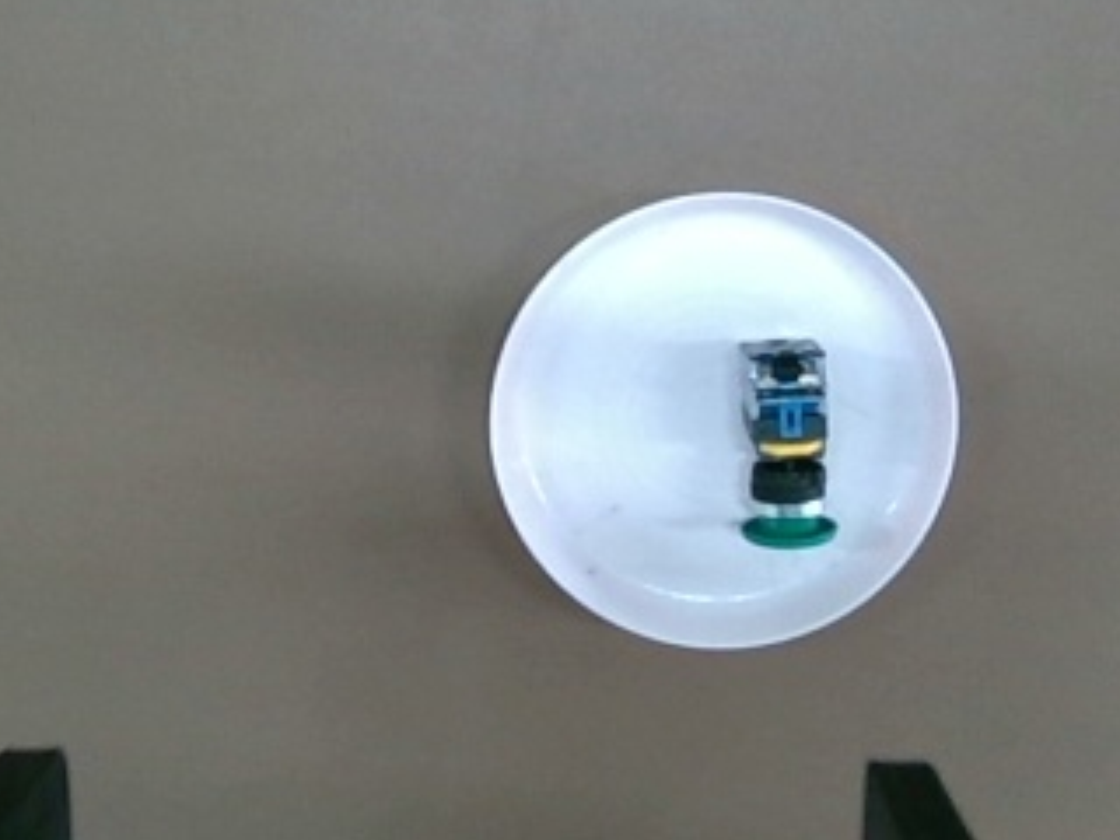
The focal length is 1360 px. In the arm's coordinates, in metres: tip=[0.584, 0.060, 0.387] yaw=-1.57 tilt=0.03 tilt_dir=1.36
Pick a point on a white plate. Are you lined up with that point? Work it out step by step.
White plate: at (617, 435)
Going straight down, the gripper lands at: (558, 343)
Offset right in the picture ~ 0.023 m
Offset up in the picture ~ -0.038 m
Picture right, in the arm's axes = (cos(yaw), sin(yaw)) = (cos(-1.57), sin(-1.57)) = (0.001, -1.000)
Picture up, in the arm's axes = (-sin(yaw), cos(yaw)) = (1.000, 0.001)
Move = offset right * picture right + offset up * picture up = 0.023 * (0.001, -1.000) + (-0.038) * (1.000, 0.001) = (-0.038, -0.023) m
New position = tip + move = (0.584, 0.060) + (-0.038, -0.023) = (0.546, 0.037) m
Distance to move = sqrt((-0.038)**2 + (-0.023)**2) = 0.044 m
Lined up (within 0.02 m)? 0.044 >= 0.02, so no
